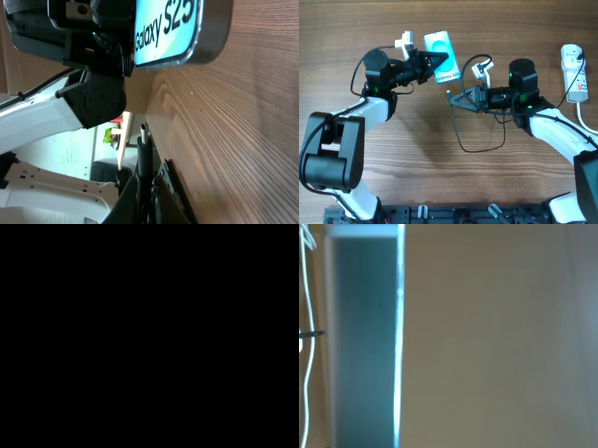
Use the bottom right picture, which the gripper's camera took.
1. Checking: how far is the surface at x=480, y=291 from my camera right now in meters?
0.920
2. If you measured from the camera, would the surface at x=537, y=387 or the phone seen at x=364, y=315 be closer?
phone seen at x=364, y=315
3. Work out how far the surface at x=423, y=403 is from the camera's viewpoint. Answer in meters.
0.895
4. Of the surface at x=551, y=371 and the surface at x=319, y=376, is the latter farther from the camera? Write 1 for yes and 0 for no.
0
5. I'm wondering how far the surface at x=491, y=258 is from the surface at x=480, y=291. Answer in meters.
0.085
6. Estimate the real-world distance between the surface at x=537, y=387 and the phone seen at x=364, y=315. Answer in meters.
0.930
